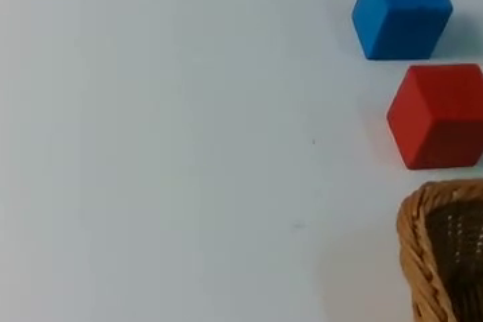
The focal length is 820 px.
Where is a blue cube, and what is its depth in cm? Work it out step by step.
Location: (401, 8)
Edge pixels: (353, 11), (451, 11)
Size in pixels = 451 − 353 = 98 px
Actual size ≈ 7.3 cm
Depth = focal length × actual size ÷ size in pixels = 820 × 7.3 ÷ 98 = 61.1 cm
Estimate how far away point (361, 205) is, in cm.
53.9
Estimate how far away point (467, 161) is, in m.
0.562
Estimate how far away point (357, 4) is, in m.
0.637
